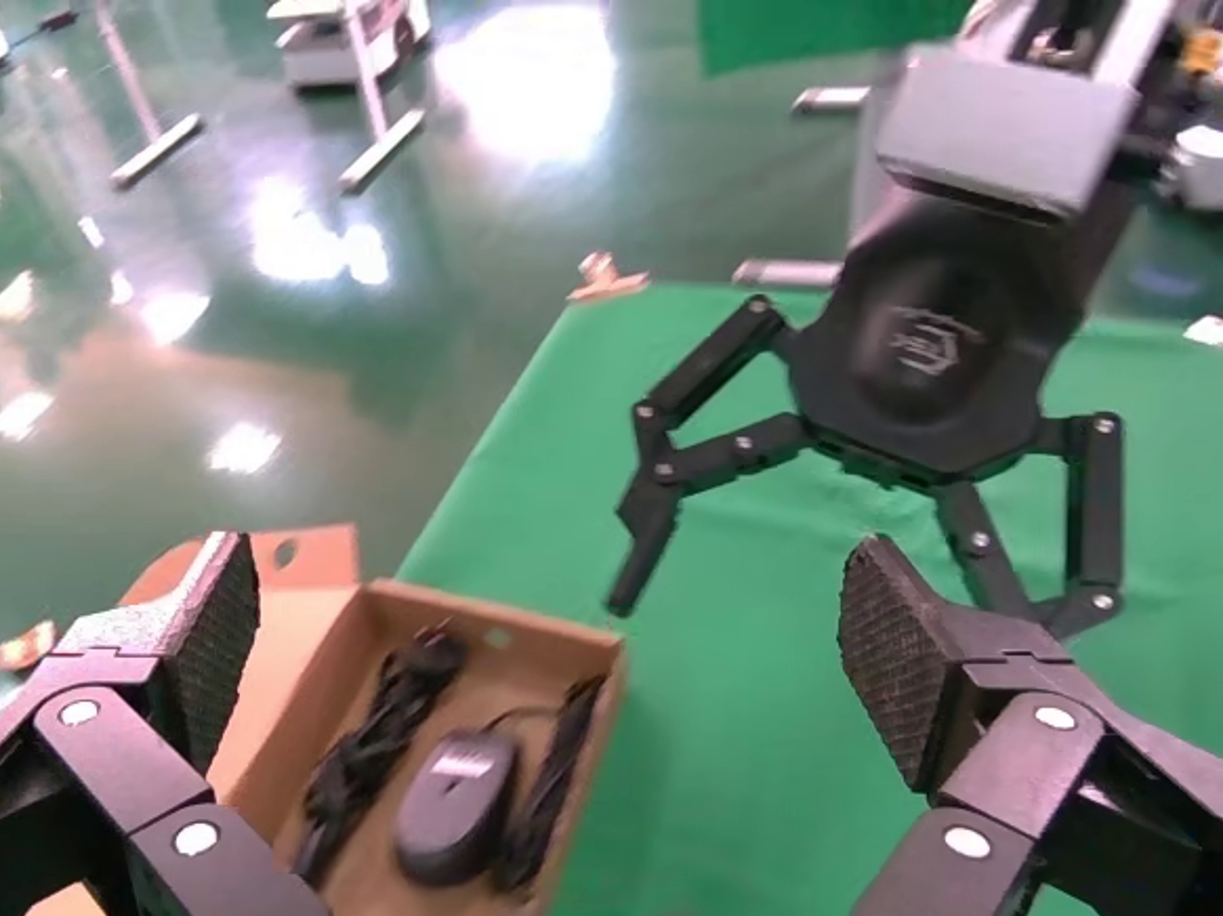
**Question:** Give me the width of the mouse at x=452, y=805, please. [millimeters]
**Answer:** roughly 56 mm

**Question:** Compute the depth of the mouse at x=452, y=805 in camera coordinates. [millimeters]
**Answer:** 500 mm.

**Question:** Along whichever side is longest, how long is the mouse at x=452, y=805 (millimeters)?
**Answer:** Around 86 mm long.

